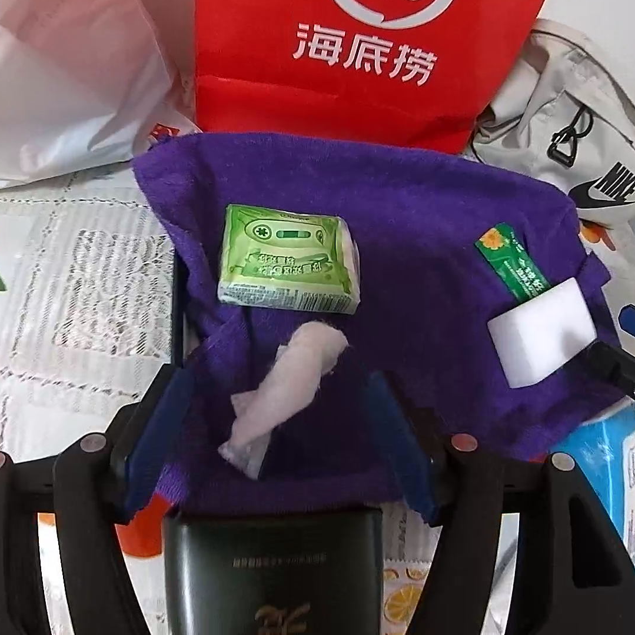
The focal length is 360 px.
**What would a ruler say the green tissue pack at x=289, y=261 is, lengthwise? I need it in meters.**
0.073 meters

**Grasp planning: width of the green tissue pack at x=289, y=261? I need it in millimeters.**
51 millimeters

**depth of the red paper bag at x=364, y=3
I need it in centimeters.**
16.6 centimeters

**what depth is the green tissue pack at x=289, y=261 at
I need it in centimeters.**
17.9 centimeters

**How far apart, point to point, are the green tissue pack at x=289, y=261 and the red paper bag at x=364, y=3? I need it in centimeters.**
16.4 centimeters

